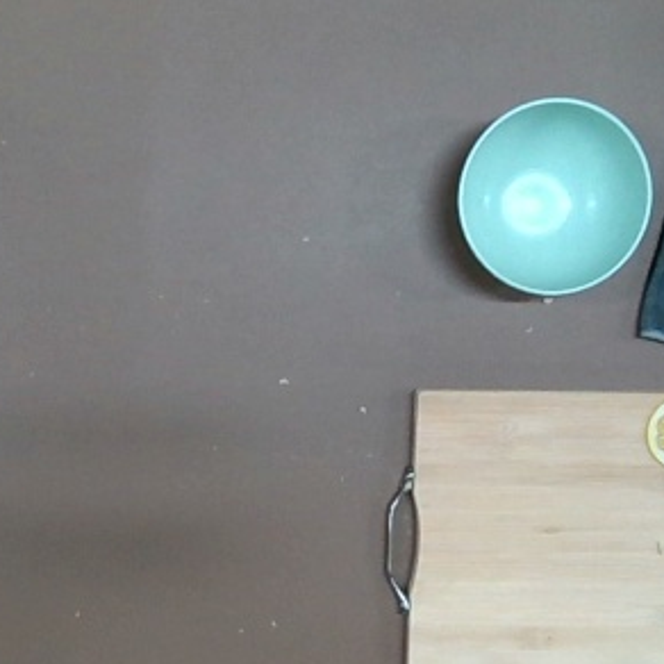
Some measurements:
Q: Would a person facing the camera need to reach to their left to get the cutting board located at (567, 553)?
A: Yes.
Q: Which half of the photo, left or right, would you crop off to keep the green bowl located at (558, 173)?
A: Left.
